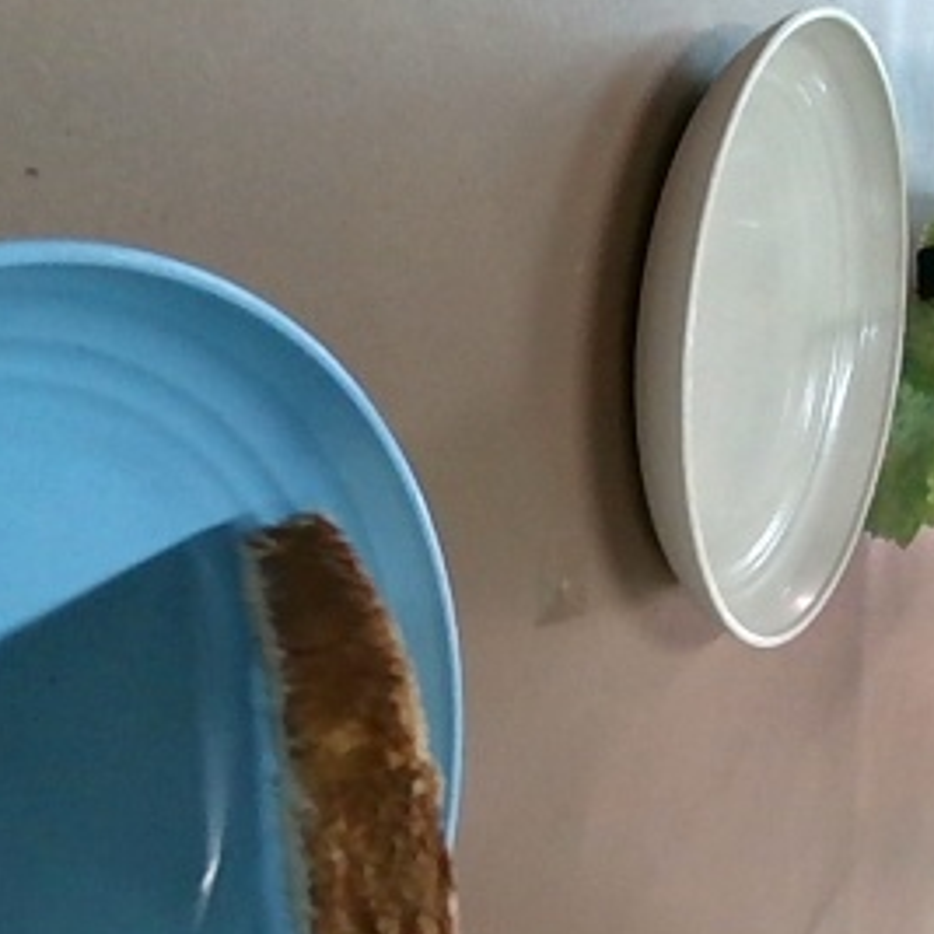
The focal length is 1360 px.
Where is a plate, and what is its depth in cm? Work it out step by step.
Position in the image: (771, 341)
Opposite edges: (736, 636), (805, 13)
Apparent size = √((805 − 736)² + (636 − 13)²) = 627 px
Physical size ≈ 19.8 cm
Distance = focal length × physical size / apparent size = 1360 × 19.8 / 627 = 42.9 cm
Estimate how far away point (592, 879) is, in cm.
43.2
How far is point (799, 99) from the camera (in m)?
0.449
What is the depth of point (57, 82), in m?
0.213
